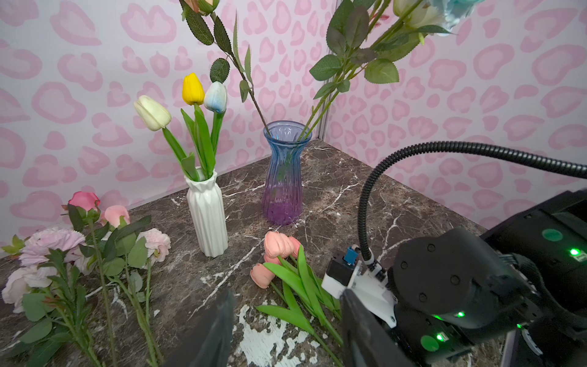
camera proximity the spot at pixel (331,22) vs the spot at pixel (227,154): The spot at pixel (331,22)
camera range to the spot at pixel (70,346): 31.1 centimeters
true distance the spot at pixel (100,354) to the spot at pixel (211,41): 47.2 centimeters
